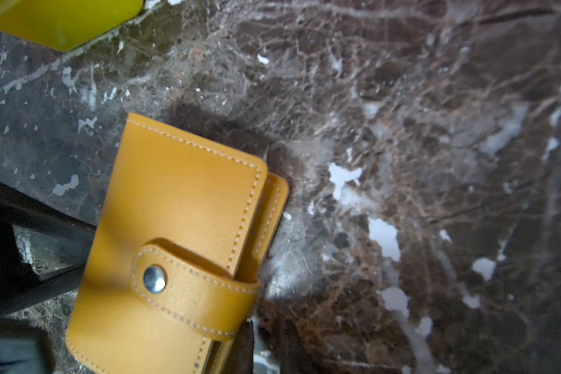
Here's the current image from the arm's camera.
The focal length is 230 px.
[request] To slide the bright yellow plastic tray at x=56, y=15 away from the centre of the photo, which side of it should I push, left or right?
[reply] right
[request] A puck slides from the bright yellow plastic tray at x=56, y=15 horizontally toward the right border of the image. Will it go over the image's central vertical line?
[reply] yes
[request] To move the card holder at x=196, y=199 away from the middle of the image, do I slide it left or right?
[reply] left
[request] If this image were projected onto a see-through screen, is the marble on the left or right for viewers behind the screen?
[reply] left
